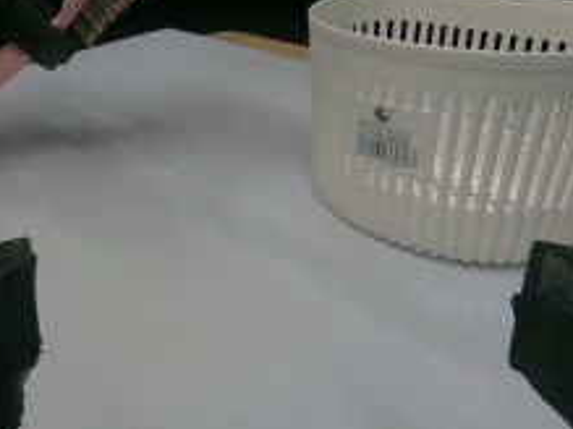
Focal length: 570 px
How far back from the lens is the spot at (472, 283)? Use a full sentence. Measured from the camera, the spot at (472, 283) is 26.8 centimeters away.
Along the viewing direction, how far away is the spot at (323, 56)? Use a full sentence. The camera depth at the spot at (323, 56) is 27.7 centimeters.
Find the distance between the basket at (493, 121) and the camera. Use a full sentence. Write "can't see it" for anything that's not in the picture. The basket at (493, 121) lies at roughly 24.0 centimeters from the camera.
